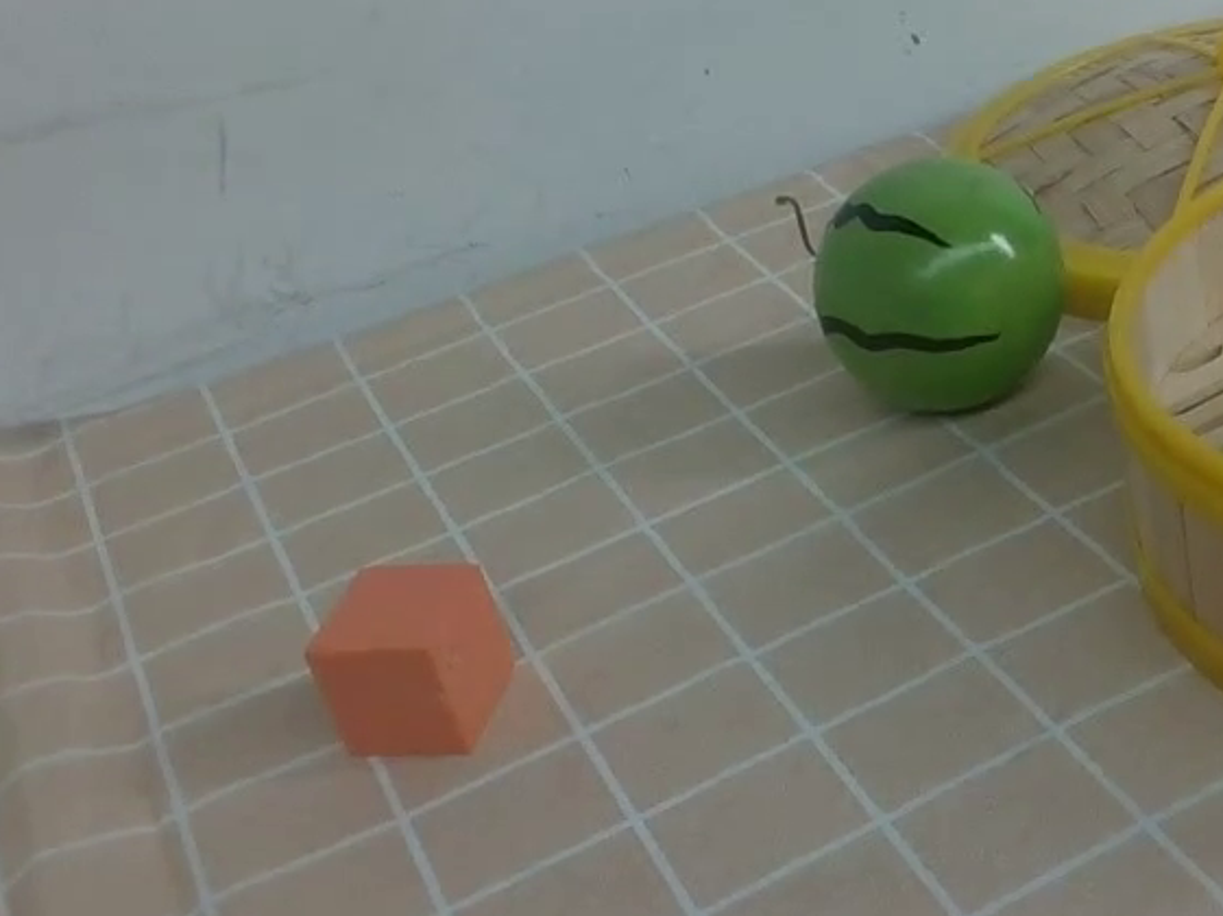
Estimate the orange cube @ <408, 653>'s real width, not how big it looks in the image. A rough figure will do.
=> 0.05 m
